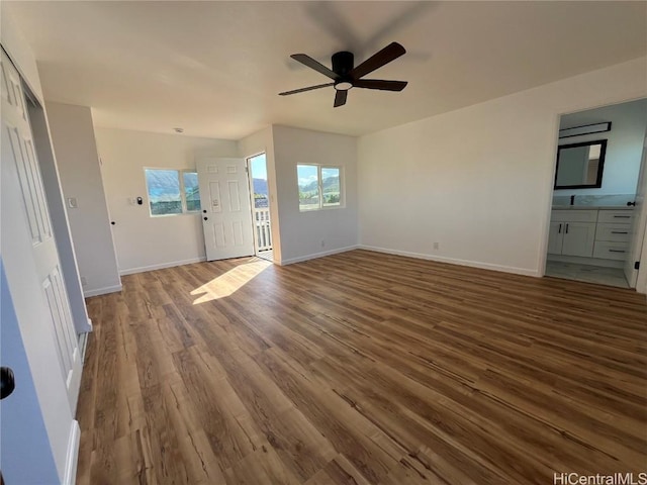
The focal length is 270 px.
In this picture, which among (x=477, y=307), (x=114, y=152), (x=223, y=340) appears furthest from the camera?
(x=114, y=152)

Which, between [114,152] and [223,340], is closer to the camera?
[223,340]

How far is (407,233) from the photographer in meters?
5.20

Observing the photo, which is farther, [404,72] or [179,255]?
[179,255]

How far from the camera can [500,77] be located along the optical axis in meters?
3.02

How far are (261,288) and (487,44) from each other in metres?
3.58

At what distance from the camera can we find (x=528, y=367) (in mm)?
1861

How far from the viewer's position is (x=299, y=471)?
4.01 ft

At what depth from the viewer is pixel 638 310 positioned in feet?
8.56

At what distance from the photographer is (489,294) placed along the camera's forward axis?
10.4ft

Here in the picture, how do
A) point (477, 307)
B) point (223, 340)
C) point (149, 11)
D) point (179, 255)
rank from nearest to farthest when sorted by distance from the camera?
point (149, 11) < point (223, 340) < point (477, 307) < point (179, 255)

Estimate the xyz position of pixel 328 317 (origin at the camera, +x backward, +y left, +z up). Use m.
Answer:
(-2.76, -0.05, -0.78)

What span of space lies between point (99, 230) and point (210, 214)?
1.95m

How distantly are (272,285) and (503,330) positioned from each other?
276 cm

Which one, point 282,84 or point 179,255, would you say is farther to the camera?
point 179,255

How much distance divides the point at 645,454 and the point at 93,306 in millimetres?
4756

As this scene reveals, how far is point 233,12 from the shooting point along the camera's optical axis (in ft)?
5.93

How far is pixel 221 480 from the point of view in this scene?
1194mm

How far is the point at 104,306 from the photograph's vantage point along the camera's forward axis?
3.26m

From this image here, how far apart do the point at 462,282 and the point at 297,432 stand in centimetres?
302

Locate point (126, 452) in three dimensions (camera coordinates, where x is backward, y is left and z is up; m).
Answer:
(-1.35, 0.99, -1.06)

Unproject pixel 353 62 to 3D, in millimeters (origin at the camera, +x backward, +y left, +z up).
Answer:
(-2434, -272, 1643)

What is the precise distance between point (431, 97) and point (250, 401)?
13.0 feet
